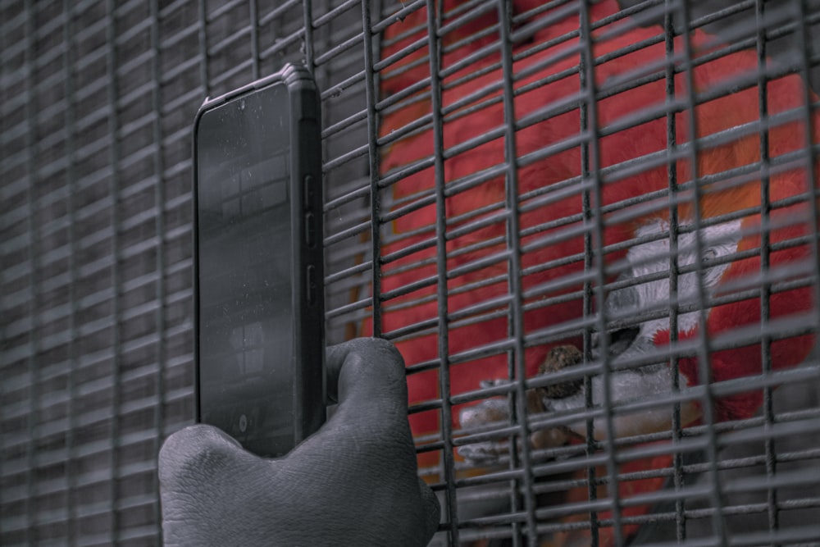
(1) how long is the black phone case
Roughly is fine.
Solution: 15cm
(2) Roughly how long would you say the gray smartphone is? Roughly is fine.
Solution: 15cm
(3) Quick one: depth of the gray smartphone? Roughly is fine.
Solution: 61cm
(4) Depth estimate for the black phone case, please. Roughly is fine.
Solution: 58cm
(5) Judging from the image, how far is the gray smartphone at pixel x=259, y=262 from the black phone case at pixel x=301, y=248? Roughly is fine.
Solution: 3cm
